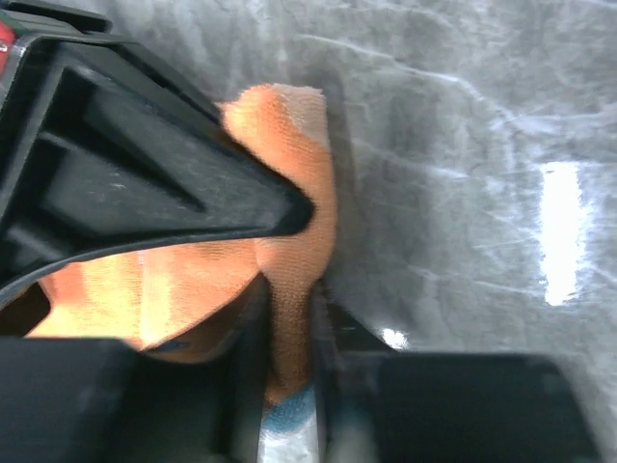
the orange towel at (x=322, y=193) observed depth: 0.13 m
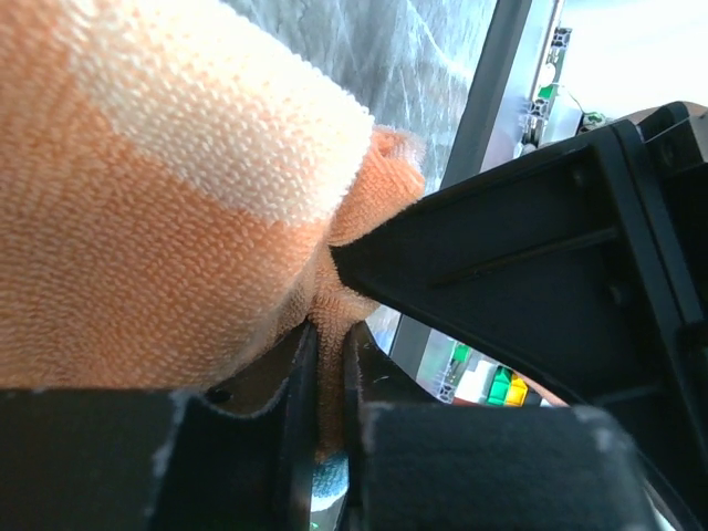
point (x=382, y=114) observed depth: 0.17 m
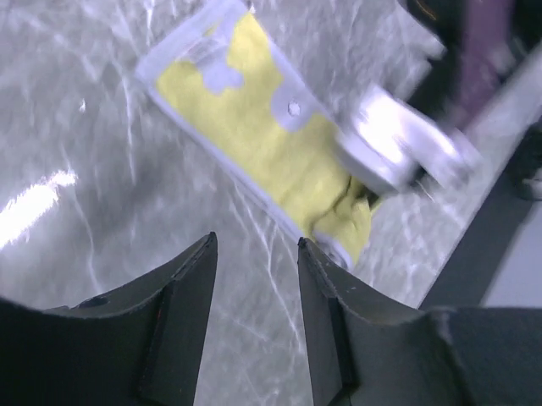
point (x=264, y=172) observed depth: 0.32 m
